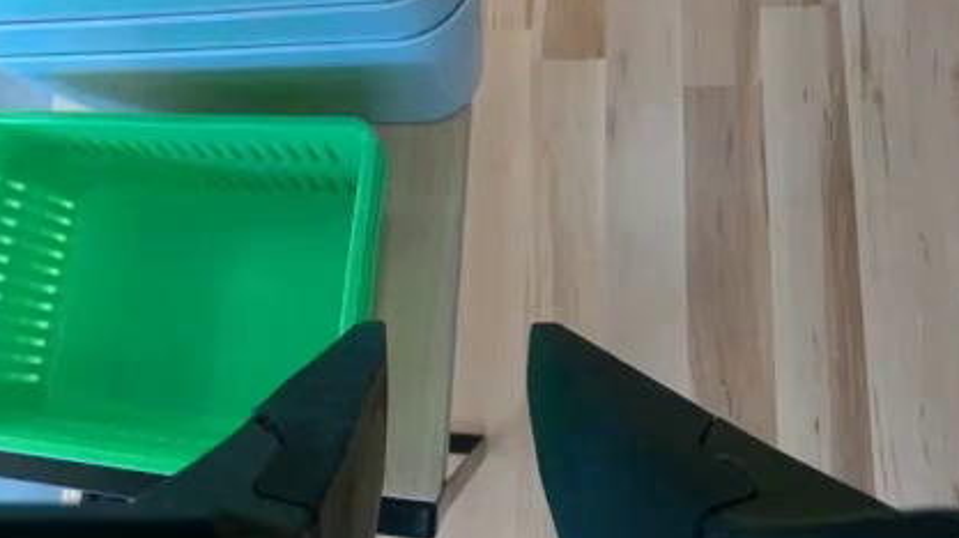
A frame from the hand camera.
For the green basket at pixel (155, 267), what's the left/right correction for the gripper, in inches? left 4 inches
How far must the end effector move forward until its tips are level with the green basket at pixel (155, 267), in inches? 7 inches
